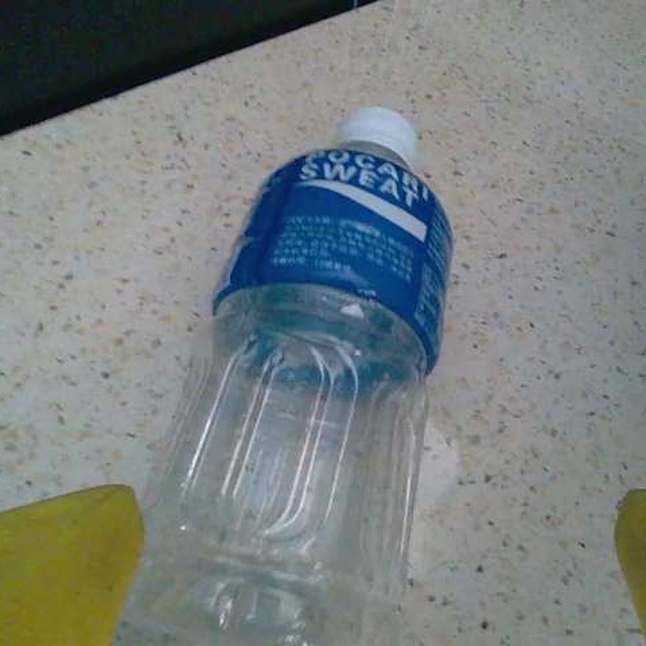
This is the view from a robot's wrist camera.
(1) find the forward offset of the blue label at <345, 221> from the fingertips along the tool axis
Tell me briefly.
Solution: Roughly 0.058 metres.
(2) How far away along the pointing direction is the blue-labelled bottle at <335, 386> from the gripper fingertips? Tell me briefly.
Solution: That'd be 0.031 metres.
(3) lateral offset of the blue label at <345, 221> from the gripper fingers? Tell me briefly.
Solution: Probably 0.008 metres to the left.
